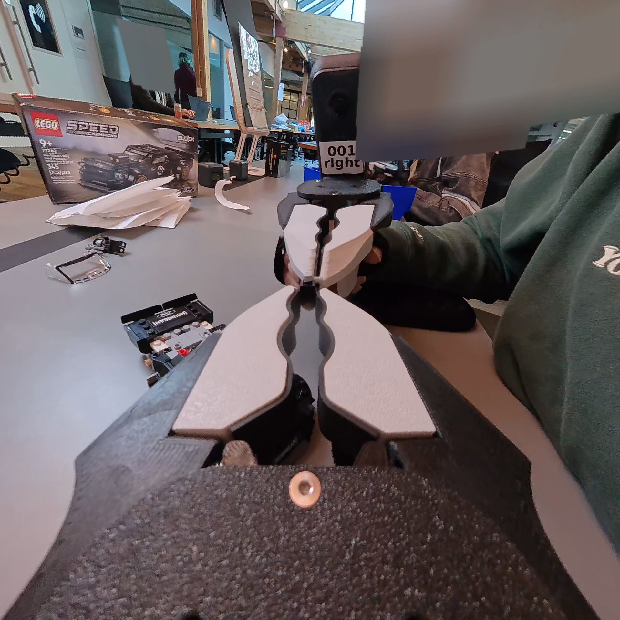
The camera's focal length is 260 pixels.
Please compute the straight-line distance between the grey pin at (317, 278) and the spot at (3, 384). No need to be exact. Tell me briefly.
Somewhere around 23 centimetres.
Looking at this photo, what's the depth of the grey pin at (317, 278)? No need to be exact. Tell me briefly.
About 14 centimetres.
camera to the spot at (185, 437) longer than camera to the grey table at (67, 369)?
No
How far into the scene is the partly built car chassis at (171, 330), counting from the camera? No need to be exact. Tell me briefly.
About 22 centimetres from the camera.
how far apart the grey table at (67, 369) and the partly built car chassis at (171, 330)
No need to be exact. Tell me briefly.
They're about 8 centimetres apart.
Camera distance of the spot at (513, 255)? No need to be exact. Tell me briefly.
31 centimetres or so.
